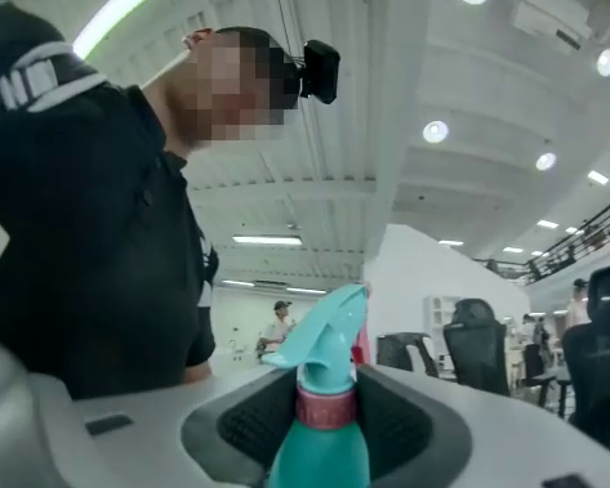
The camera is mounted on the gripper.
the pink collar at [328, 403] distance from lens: 0.07 m
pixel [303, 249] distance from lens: 4.03 m
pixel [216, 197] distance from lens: 2.70 m
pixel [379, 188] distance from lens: 1.91 m
